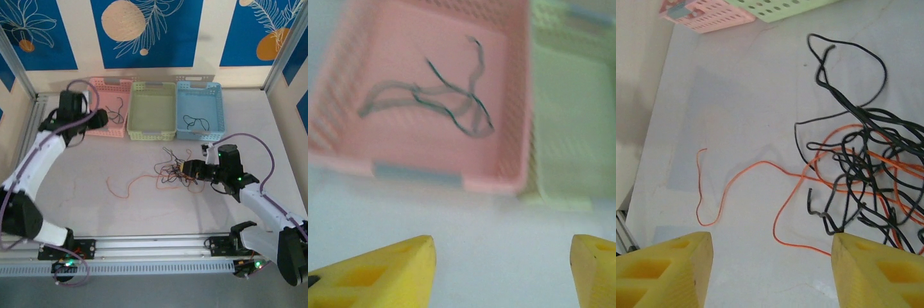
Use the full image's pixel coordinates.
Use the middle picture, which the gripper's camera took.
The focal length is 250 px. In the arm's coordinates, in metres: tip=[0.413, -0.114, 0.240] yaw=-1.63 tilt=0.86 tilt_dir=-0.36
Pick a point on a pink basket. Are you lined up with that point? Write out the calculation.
Pink basket: at (511, 115)
Where the gripper would land if lowered vertically: (440, 249)
Gap right in the image ≈ 0.074 m
Gap up in the image ≈ 0.163 m
Image right, in the arm's axes = (cos(yaw), sin(yaw)) = (cos(-1.63), sin(-1.63)) = (-0.059, -0.998)
Image up, in the arm's axes = (-sin(yaw), cos(yaw)) = (0.998, -0.059)
Move = gap right · image right + gap up · image up = 0.074 · (-0.059, -0.998) + 0.163 · (0.998, -0.059) = (0.158, -0.083) m
Goal = tip + move = (0.413, -0.114) + (0.158, -0.083) = (0.571, -0.197) m
Length of the move = √(0.158² + (-0.083)²) = 0.178 m
Lined up (within 0.02 m)? 0.178 ≥ 0.02, so no
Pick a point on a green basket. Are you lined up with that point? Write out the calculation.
Green basket: at (582, 115)
Where the gripper would land if lowered vertically: (440, 249)
Gap right in the image ≈ 0.210 m
Gap up in the image ≈ 0.204 m
Image right, in the arm's axes = (cos(yaw), sin(yaw)) = (cos(-1.63), sin(-1.63)) = (-0.059, -0.998)
Image up, in the arm's axes = (-sin(yaw), cos(yaw)) = (0.998, -0.059)
Move = gap right · image right + gap up · image up = 0.210 · (-0.059, -0.998) + 0.204 · (0.998, -0.059) = (0.191, -0.222) m
Goal = tip + move = (0.413, -0.114) + (0.191, -0.222) = (0.604, -0.336) m
Length of the move = √(0.191² + (-0.222)²) = 0.293 m
Lined up (within 0.02 m)? 0.293 ≥ 0.02, so no
